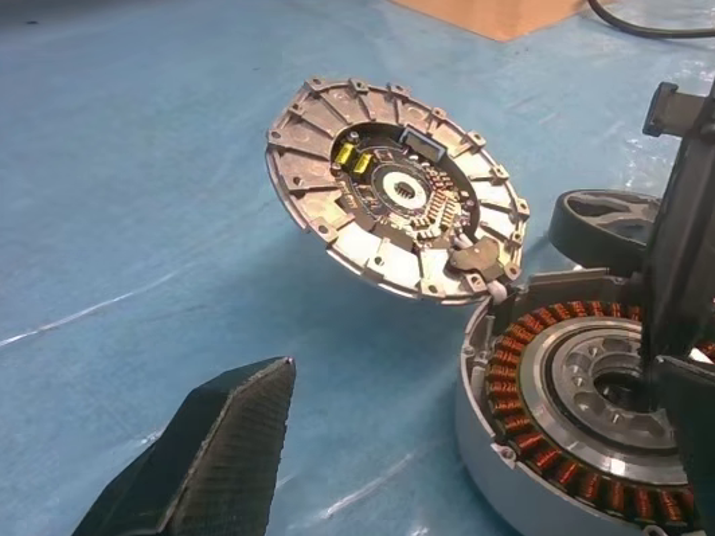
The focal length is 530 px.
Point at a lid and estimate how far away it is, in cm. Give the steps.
Pixel: (406, 198)
Edges: (282, 115), (519, 271)
Size in the image = √((519 - 282)² + (271 - 115)²) = 284 px
Actual size ≈ 8.9 cm
Depth = focal length · actual size / size in the image = 530 · 8.9 / 284 = 16.6 cm
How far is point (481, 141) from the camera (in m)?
0.198
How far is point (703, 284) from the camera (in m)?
0.127
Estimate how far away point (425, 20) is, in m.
0.439
